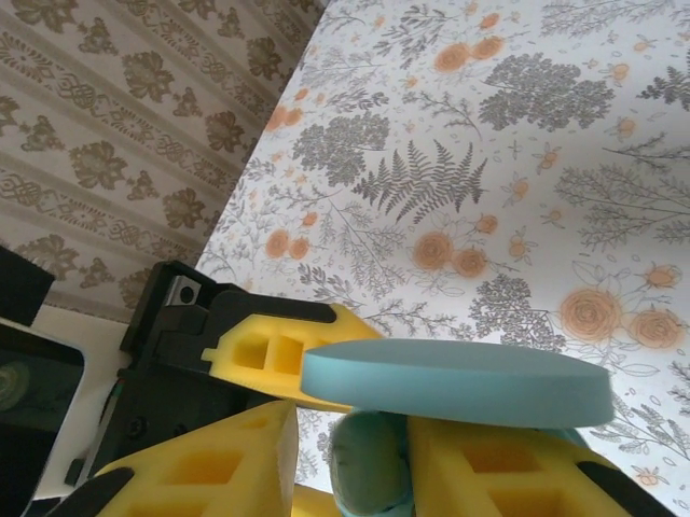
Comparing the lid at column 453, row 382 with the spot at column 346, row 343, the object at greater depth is the spot at column 346, row 343.
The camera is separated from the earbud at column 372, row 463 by 88 millimeters.
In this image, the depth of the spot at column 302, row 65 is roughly 655 millimeters.
